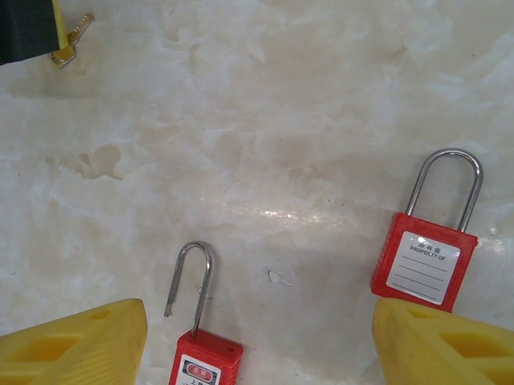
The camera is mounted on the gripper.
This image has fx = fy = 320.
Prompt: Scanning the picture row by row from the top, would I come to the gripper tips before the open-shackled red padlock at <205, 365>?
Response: Yes.

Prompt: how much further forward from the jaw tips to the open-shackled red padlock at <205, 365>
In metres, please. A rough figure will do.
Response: 0.06

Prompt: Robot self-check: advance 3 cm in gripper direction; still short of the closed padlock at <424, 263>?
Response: Yes.

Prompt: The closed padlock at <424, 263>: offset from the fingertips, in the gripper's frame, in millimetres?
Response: 84 to the right, 27 down, 59 forward

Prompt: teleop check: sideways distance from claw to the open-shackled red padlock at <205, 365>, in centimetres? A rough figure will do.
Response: 3 to the left

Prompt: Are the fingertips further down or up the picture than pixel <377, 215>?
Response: Down.

